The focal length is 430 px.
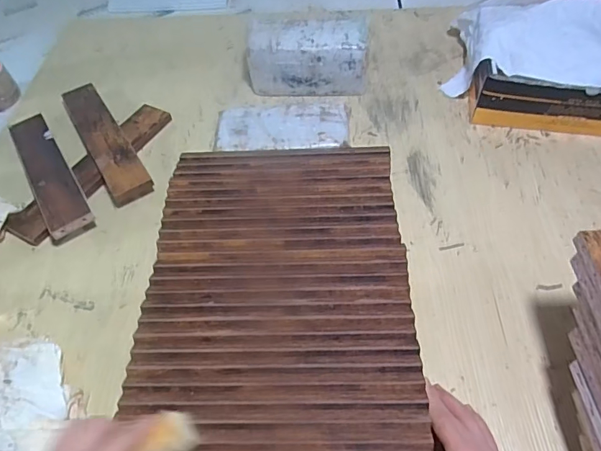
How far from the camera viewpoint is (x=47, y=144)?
72.0 centimetres

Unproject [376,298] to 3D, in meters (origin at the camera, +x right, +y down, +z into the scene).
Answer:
(0.088, 0.085, 0.499)

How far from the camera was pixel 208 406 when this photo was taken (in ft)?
1.425

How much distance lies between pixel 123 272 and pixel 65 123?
14.10 inches

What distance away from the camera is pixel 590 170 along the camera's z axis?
67.8cm

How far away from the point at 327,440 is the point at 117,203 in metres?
0.461

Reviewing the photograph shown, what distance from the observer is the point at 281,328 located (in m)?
0.479

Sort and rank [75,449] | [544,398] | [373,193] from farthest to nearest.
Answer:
1. [373,193]
2. [544,398]
3. [75,449]

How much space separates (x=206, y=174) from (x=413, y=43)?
21.93 inches

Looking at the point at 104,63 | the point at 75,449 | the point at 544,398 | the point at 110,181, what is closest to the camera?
the point at 75,449

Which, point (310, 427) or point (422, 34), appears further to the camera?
point (422, 34)

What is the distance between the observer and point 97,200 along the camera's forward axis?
670 mm

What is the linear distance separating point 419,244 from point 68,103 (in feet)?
2.217

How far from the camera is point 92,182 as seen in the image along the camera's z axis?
681mm

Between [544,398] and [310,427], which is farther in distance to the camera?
[544,398]

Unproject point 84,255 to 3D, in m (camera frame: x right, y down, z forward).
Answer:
(-0.312, 0.043, 0.621)

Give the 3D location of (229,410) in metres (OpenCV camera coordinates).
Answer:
(-0.072, 0.186, 0.431)

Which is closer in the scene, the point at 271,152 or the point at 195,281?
the point at 195,281

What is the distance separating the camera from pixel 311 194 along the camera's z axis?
1.932ft

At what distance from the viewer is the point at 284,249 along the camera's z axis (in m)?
0.539

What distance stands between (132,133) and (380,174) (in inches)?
17.15

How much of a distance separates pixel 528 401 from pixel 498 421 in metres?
0.042

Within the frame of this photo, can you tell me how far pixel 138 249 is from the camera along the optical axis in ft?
2.061
